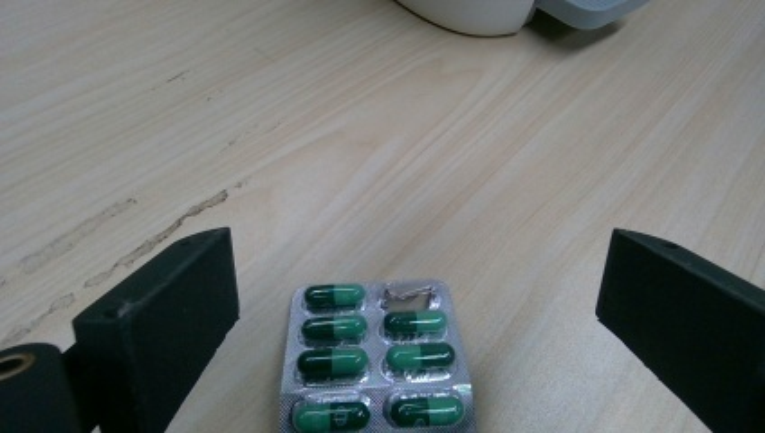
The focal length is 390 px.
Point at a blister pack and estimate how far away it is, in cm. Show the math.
Location: (376, 377)
Opposite edges: (285, 356), (464, 356)
Span in the image = 464 - 285 = 179 px
Real span ≈ 5.8 cm
Distance = focal length · real span / span in the image = 390 · 5.8 / 179 = 12.6 cm
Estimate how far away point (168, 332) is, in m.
0.067
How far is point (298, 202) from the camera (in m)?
0.166
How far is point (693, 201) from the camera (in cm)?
17.5
